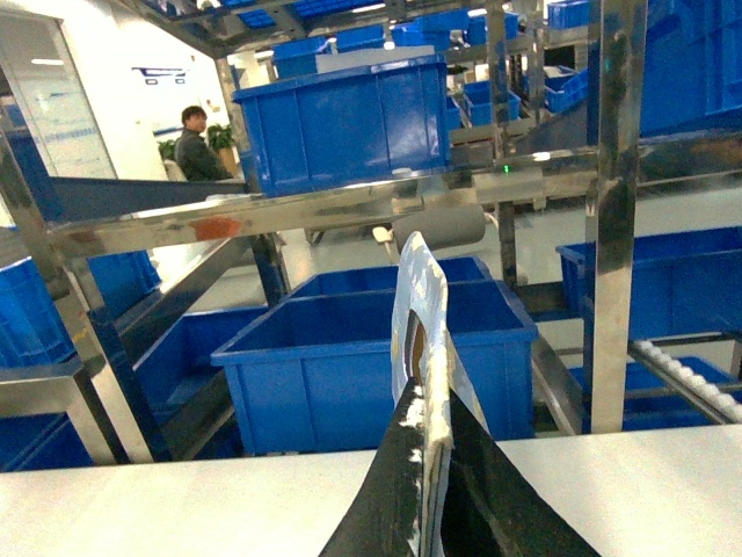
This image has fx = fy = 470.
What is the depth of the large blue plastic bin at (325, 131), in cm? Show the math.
Physical span ≈ 32.5 cm
Edge pixels: (252, 145), (445, 109)
Span in pixels = sqrt((445 - 252)^2 + (145 - 109)^2) = 196 px
Distance from the camera = focal length * physical span / span in pixels = 470 * 32.5 / 196 = 77.9 cm
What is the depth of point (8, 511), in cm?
62.2
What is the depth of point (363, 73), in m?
0.722
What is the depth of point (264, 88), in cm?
73.3
